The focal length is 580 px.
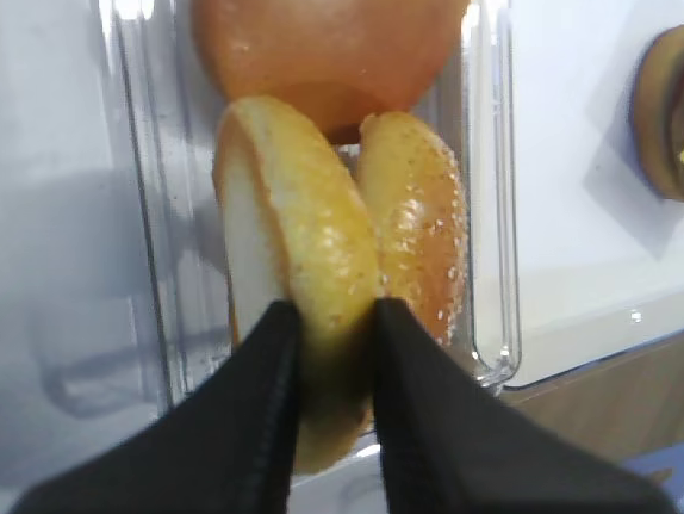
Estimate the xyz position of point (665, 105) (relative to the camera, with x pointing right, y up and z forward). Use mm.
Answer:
(164, 77, 298)

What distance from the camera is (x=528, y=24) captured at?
0.267 meters

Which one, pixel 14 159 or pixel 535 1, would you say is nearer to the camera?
pixel 14 159

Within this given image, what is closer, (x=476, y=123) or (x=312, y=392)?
(x=312, y=392)

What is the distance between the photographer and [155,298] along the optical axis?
206 millimetres

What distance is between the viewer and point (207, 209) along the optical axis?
0.689ft

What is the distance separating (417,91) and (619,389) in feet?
0.754

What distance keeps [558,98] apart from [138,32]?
7.75 inches

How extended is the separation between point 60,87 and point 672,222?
32.6cm

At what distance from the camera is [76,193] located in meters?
0.188

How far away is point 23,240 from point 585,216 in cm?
25.9

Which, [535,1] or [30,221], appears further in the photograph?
[535,1]

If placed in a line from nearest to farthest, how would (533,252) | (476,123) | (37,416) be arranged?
(37,416) < (476,123) < (533,252)

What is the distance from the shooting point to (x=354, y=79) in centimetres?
19.2

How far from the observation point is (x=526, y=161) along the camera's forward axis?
0.922ft

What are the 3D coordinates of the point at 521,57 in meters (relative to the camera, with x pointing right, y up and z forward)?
(0.083, 0.092, 0.269)

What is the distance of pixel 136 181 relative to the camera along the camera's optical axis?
0.196 meters

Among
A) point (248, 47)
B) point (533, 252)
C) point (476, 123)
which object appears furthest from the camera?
point (533, 252)

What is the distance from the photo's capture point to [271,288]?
11.7 cm

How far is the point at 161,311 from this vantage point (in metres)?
0.207

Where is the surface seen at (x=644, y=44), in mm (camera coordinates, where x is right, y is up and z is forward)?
(159, 112, 309)

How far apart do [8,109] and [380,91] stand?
11.8 cm

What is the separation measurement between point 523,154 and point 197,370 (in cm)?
17.8
